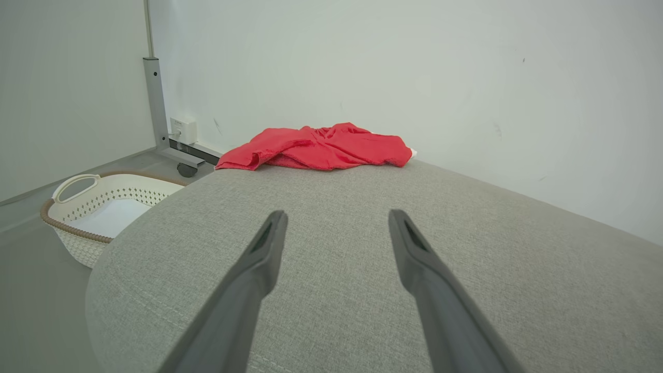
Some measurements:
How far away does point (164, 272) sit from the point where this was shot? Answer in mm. 228mm
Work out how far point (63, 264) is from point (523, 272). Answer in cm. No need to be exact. 84cm
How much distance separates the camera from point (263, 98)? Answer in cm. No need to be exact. 86cm
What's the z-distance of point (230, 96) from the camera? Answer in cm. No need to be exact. 91cm
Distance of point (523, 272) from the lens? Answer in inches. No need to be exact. 11in
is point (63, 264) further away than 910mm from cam no
